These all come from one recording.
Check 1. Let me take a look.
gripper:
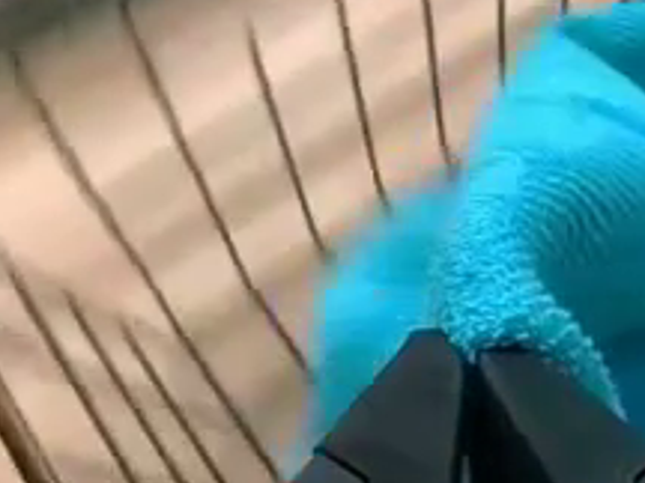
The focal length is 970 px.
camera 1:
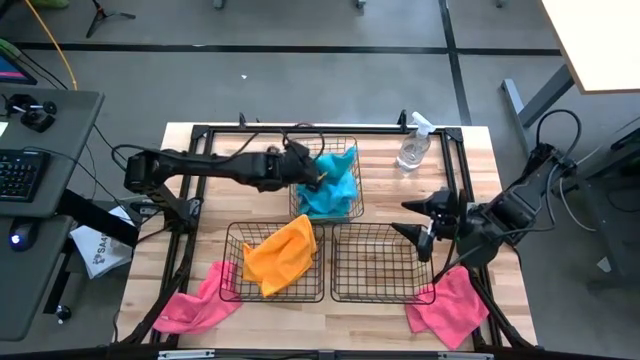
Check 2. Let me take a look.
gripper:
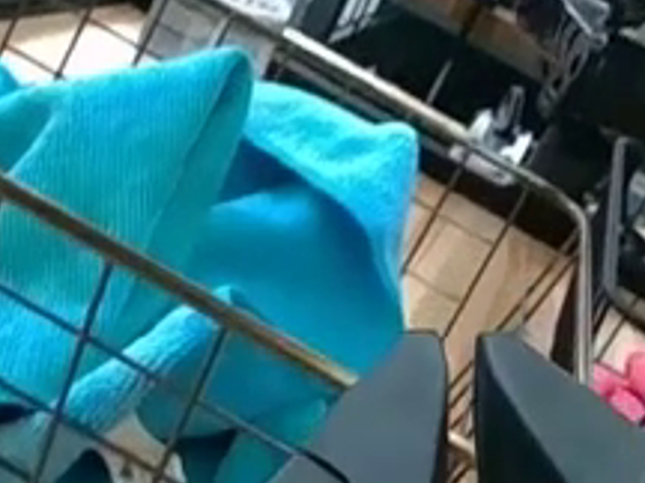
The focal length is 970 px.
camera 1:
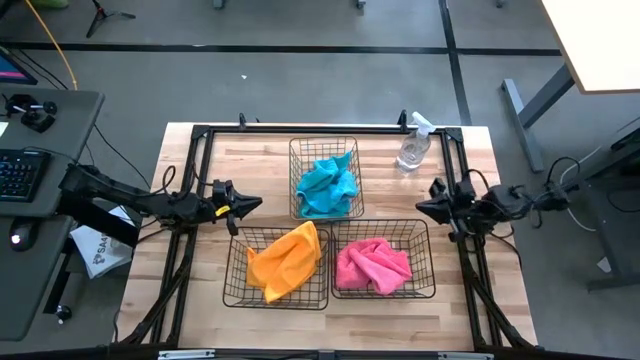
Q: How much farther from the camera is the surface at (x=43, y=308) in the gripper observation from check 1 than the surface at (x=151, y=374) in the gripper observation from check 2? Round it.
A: 3 in.
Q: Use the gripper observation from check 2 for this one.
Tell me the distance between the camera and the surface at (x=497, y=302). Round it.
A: Approximately 24 in.
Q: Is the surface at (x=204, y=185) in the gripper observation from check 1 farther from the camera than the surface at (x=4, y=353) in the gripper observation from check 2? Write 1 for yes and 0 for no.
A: 1
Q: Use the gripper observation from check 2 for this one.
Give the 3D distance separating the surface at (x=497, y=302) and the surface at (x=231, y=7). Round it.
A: Approximately 9 in.
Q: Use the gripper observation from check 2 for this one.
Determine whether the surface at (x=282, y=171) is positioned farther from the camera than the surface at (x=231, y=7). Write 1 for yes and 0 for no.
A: 0
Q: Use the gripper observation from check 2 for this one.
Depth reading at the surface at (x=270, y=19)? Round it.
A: Approximately 23 in.
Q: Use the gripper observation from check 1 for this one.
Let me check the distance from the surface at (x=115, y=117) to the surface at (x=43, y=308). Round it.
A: Approximately 3 in.
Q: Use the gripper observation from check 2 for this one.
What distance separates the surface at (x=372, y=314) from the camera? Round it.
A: Approximately 13 in.
